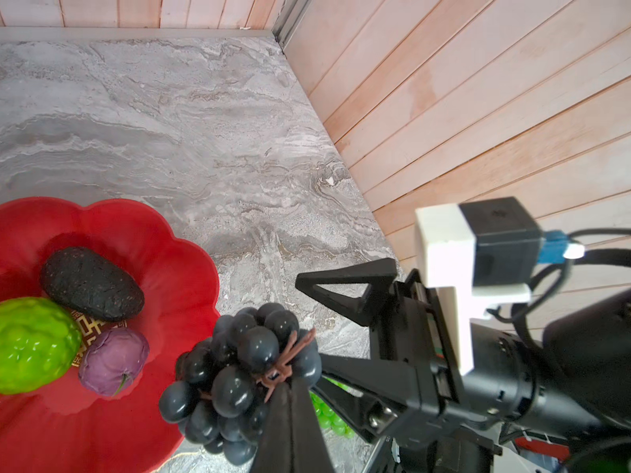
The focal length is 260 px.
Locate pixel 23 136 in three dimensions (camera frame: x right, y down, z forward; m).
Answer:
(-0.322, -0.103, 0.264)

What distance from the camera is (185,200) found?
35.6cm

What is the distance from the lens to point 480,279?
134mm

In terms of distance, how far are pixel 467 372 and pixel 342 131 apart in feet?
1.873

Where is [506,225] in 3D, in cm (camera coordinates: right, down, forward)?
(8.3, -0.4, 12.5)

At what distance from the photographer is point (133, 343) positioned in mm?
236

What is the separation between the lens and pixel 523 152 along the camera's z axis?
488mm

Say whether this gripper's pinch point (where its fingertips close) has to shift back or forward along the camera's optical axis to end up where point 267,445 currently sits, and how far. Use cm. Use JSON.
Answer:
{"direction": "back", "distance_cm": 2.9}

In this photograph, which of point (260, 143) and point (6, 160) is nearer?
point (6, 160)

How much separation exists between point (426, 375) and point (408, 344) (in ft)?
0.063

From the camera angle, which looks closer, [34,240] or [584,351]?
[584,351]

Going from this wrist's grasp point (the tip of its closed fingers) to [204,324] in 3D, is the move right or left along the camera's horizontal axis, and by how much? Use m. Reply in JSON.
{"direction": "left", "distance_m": 0.119}

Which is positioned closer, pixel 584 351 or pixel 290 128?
pixel 584 351

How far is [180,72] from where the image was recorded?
1.341 ft

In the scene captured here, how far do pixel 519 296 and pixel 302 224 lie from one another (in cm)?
36.6

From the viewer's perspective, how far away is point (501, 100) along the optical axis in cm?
47.6

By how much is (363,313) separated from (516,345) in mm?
103

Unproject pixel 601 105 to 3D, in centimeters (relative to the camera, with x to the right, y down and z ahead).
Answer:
(39.9, -17.2, 42.2)

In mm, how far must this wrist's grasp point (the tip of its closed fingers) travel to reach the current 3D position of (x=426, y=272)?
85

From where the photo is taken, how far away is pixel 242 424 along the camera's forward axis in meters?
0.109

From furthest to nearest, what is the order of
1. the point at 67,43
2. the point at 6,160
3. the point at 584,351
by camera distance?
1. the point at 67,43
2. the point at 6,160
3. the point at 584,351

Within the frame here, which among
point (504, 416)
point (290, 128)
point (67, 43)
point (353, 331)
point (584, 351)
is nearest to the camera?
point (584, 351)

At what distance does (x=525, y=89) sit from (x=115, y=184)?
0.611m

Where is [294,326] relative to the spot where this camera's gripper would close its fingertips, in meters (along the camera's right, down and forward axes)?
(-0.001, -0.012, 0.035)

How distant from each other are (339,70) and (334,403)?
2.006 ft

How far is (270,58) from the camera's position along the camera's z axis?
55.1 centimetres

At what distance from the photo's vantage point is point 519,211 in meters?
0.130
